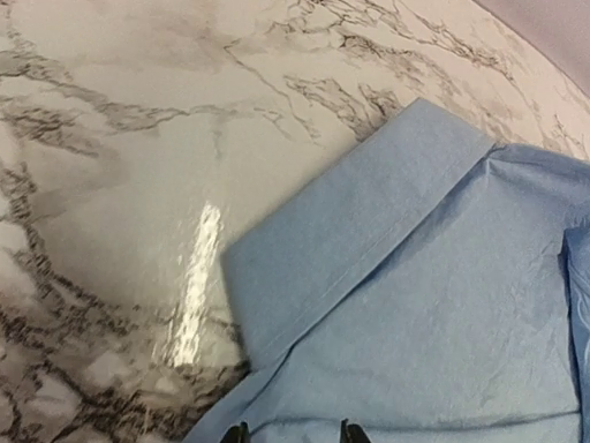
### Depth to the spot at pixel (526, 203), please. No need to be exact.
20 cm

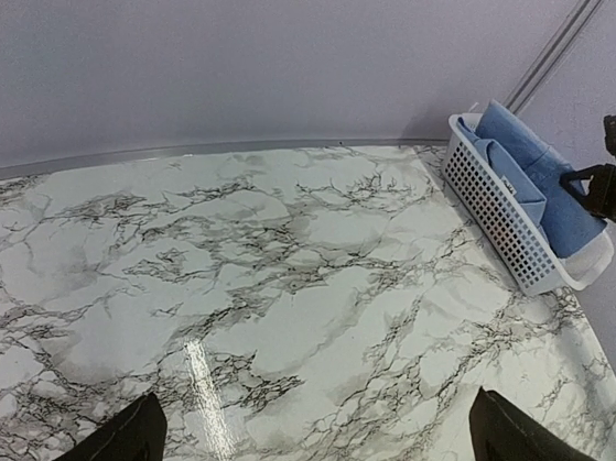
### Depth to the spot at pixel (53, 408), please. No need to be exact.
26 cm

